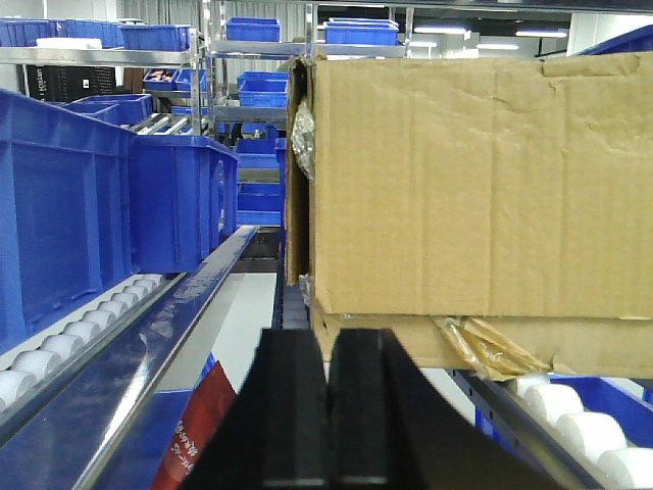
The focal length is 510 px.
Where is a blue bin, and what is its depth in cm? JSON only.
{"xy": [155, 38], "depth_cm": 235.9}
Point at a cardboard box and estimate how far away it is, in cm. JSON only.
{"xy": [482, 188], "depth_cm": 29.8}
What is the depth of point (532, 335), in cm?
30.6
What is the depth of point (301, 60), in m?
0.316
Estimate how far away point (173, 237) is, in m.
0.596
